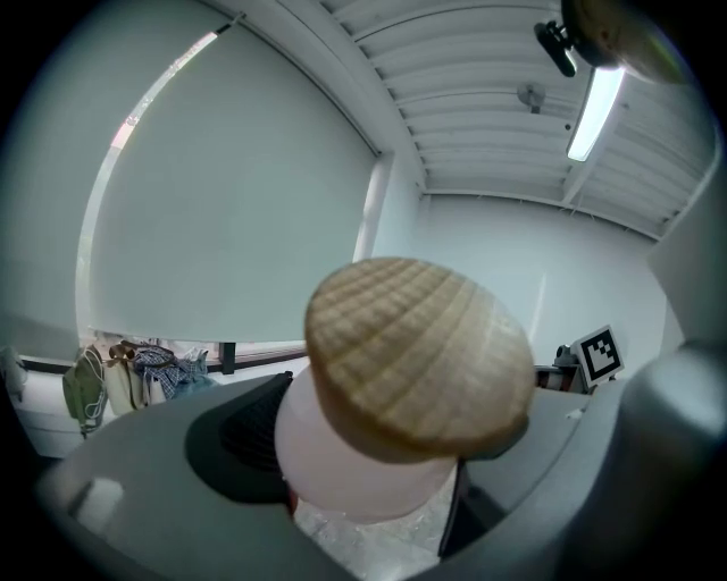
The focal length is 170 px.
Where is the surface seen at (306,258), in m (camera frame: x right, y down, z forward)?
(-0.410, -0.226, 1.173)

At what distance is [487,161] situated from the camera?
4.890 feet

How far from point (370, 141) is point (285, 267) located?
5.038 ft

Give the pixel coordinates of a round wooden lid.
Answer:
(418, 356)

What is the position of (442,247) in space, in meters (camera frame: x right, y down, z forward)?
(1.079, -0.577, 2.198)

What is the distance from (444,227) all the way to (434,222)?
16.4 cm

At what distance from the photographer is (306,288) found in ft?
4.023

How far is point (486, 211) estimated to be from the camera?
1.918 m

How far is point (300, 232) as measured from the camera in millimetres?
1092

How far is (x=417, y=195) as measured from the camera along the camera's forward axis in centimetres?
224.4

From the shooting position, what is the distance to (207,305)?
2.338ft

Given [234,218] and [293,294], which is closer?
[234,218]

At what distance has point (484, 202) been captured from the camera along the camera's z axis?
1934 millimetres

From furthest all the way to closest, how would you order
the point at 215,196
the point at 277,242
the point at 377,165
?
the point at 377,165 → the point at 277,242 → the point at 215,196

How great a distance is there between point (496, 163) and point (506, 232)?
2.831ft

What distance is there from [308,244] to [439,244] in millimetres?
1809

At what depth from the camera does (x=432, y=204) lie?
7.549ft

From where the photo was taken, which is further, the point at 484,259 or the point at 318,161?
the point at 484,259
